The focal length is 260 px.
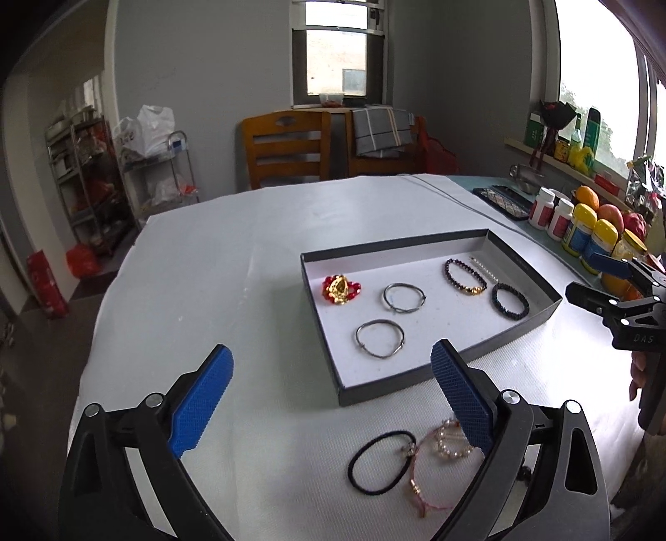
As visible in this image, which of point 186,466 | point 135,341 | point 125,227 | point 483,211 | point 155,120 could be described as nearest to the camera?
point 186,466

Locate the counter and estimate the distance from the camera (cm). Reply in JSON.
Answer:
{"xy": [250, 291], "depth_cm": 30.2}

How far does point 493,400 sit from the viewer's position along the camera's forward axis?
65 mm

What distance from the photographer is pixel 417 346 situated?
23.7cm

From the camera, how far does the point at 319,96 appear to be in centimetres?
107.5

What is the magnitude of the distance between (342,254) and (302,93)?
4.015 feet

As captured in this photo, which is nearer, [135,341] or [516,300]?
[135,341]

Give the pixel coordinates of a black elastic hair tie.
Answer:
(381, 462)

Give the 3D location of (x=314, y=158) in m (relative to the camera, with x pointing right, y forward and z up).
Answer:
(-0.091, 1.172, 0.577)

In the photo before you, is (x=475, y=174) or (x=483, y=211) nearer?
(x=483, y=211)

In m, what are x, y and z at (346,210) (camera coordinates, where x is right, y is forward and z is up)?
(0.025, 0.468, 0.120)

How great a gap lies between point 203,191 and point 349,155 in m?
0.760

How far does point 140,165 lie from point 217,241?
0.870 m

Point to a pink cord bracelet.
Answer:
(420, 486)

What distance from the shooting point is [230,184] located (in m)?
1.200

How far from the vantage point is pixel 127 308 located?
271 millimetres

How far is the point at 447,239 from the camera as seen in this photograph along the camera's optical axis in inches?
13.26

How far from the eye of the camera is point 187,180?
1045 millimetres

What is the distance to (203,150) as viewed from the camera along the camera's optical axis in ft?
3.365

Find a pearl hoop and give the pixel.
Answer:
(451, 442)

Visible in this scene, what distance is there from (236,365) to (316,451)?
11.2cm

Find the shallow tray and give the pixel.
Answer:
(520, 321)
